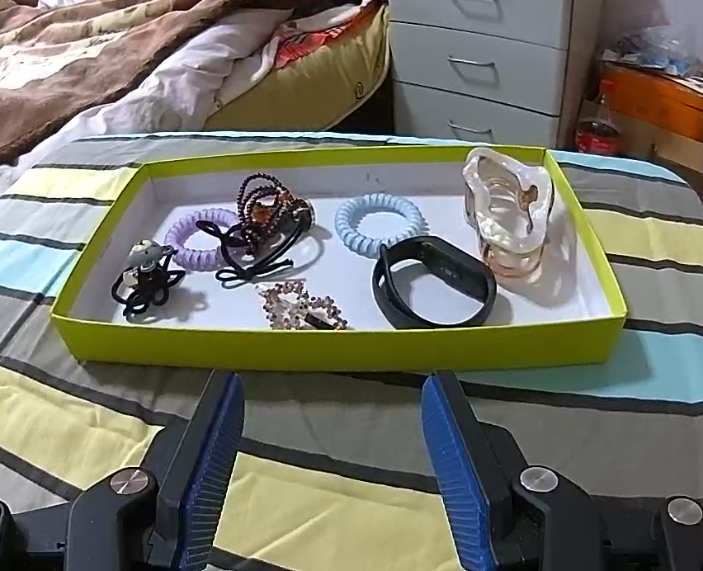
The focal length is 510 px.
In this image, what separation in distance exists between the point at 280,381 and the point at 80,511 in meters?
0.17

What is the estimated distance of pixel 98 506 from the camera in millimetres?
70

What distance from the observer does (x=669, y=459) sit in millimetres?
182

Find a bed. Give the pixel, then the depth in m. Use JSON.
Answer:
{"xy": [3, 92], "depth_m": 0.700}

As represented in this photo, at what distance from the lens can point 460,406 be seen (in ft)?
0.34

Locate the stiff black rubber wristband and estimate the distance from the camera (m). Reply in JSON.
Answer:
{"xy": [436, 281], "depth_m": 0.270}

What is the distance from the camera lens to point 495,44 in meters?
0.87

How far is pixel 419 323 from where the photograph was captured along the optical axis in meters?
0.23

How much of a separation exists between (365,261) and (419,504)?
0.14 meters

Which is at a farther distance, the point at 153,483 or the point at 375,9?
the point at 375,9

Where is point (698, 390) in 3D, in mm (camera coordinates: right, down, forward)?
(171, 54, 204)

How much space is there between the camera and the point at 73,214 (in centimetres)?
34.6

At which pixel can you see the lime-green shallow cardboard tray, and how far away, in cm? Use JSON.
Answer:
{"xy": [333, 343], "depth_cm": 21.5}

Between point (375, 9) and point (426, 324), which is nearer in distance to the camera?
point (426, 324)

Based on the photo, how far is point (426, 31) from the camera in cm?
93.3

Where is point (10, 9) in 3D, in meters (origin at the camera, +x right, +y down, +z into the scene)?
(-1.388, -1.111, 1.497)

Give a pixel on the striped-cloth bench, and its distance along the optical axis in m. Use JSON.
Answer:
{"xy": [333, 488], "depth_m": 0.192}

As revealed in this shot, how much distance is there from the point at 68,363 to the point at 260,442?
0.12 metres

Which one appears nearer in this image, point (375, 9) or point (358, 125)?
point (375, 9)

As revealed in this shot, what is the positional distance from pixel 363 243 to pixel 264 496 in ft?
0.49

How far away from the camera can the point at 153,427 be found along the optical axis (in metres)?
0.21
